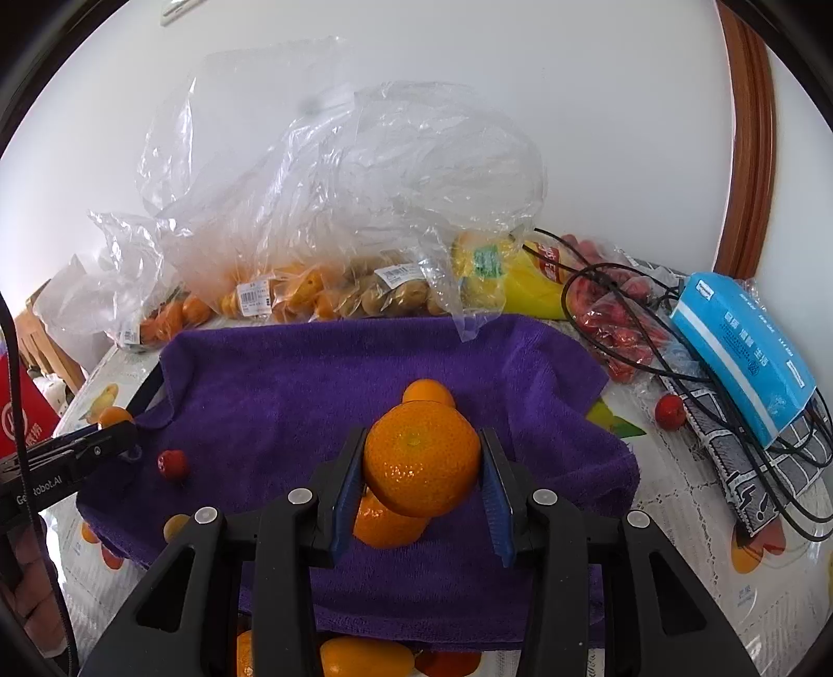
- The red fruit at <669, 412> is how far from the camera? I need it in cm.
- Depth: 17.7 centimetres.
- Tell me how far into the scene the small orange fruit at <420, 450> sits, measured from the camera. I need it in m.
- It's about 0.096 metres away.
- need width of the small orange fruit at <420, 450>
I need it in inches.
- My estimate is 1.5 inches.
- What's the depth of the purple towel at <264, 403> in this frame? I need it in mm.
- About 225 millimetres from the camera.
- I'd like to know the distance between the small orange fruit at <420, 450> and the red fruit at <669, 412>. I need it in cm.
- It's about 19.6 centimetres.
